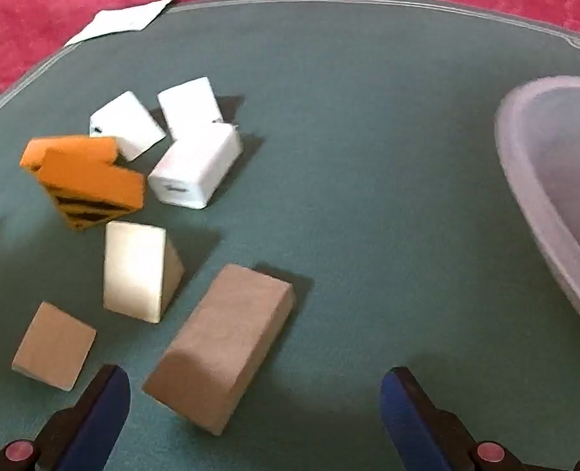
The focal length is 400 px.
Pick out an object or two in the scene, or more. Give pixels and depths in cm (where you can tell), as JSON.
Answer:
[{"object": "clear bowl", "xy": [567, 240]}, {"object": "green tabletop", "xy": [316, 99], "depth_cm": 25.3}, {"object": "brown wooden block", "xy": [223, 343], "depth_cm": 12.8}]

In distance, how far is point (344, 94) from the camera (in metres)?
0.255

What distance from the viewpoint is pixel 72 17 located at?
540mm

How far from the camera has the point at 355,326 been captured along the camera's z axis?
14.3cm

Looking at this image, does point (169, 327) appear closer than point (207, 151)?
Yes

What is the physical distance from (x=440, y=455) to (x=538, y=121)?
19.4 cm

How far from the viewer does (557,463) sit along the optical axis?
9.7 centimetres

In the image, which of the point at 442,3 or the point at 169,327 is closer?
the point at 169,327

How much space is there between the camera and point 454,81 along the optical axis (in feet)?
0.859

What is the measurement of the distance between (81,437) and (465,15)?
490 millimetres

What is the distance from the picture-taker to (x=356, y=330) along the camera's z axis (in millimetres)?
142

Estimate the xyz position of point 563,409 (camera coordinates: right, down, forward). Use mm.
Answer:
(102, 60, 109)

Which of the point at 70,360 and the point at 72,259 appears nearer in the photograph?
the point at 70,360

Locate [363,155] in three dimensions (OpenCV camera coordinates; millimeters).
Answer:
(40, -43, 208)

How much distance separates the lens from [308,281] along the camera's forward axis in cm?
15.8

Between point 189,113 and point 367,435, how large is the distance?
0.652 feet

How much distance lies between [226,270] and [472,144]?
160mm

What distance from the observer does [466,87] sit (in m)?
0.255
